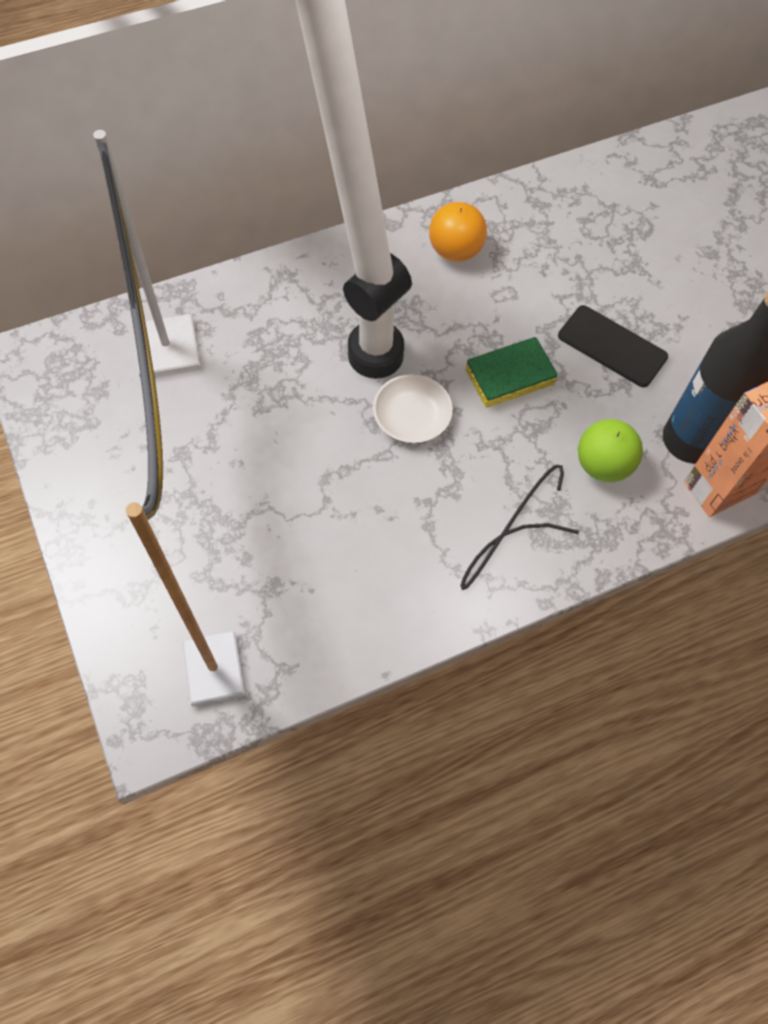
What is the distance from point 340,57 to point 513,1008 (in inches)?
62.37

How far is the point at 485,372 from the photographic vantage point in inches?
48.61

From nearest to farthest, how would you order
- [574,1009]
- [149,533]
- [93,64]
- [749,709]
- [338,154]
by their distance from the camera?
1. [149,533]
2. [338,154]
3. [93,64]
4. [574,1009]
5. [749,709]

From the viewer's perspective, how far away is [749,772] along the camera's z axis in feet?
6.215

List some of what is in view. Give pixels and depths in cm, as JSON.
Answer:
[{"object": "sponge", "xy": [511, 372], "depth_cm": 123.6}]

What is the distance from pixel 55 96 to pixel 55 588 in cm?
59.9

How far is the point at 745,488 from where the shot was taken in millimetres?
1137

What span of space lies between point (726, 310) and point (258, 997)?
4.635 ft

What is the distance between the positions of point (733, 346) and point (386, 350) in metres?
0.429

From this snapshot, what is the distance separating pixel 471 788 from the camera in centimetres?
186.8

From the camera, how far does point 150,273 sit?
147.3 cm

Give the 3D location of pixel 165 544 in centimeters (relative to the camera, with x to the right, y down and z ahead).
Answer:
(-26.6, 4.0, 114.5)

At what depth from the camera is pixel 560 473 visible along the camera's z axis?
1195mm

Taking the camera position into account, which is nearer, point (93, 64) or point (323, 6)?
point (323, 6)

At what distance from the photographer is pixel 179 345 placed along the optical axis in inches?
49.34

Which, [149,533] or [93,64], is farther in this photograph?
[93,64]

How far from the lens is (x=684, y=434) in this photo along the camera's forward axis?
1169mm

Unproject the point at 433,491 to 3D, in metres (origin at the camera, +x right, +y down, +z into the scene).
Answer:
(0.062, -0.026, 1.185)
